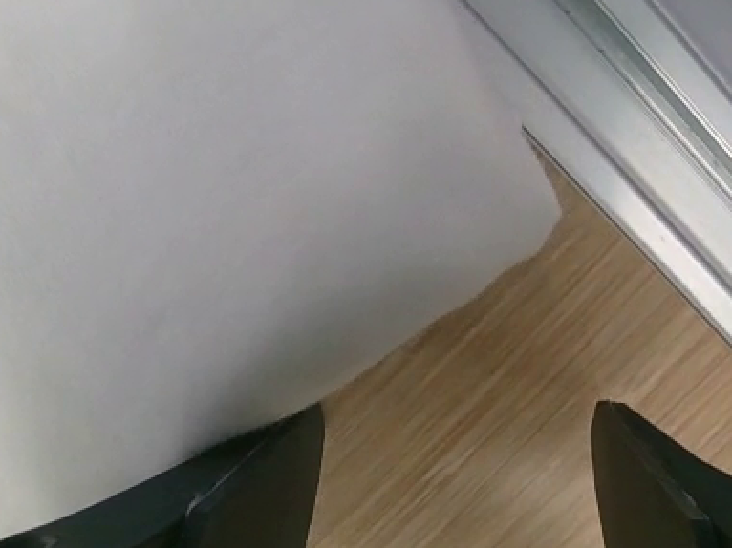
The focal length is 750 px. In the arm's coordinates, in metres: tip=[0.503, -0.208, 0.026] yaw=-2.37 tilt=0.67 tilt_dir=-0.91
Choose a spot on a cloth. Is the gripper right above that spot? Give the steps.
Cloth: pixel (186, 153)
Going straight down, the gripper lands at: (446, 402)
Gap right in the picture ≈ -0.051 m
Gap up in the picture ≈ 0.051 m
Picture right, in the arm's axes = (cos(yaw), sin(yaw)) = (cos(-2.37), sin(-2.37)) = (-0.717, -0.697)
Picture up, in the arm's axes = (-sin(yaw), cos(yaw)) = (0.697, -0.717)
Move = gap right * picture right + gap up * picture up = -0.051 * (-0.717, -0.697) + 0.051 * (0.697, -0.717) = (0.072, -0.001) m
New position = tip + move = (0.503, -0.208) + (0.072, -0.001) = (0.575, -0.209) m
Distance to move = sqrt(0.072^2 + (-0.001)^2) = 0.072 m
Lined up (within 0.02 m)? 0.072 >= 0.02, so no
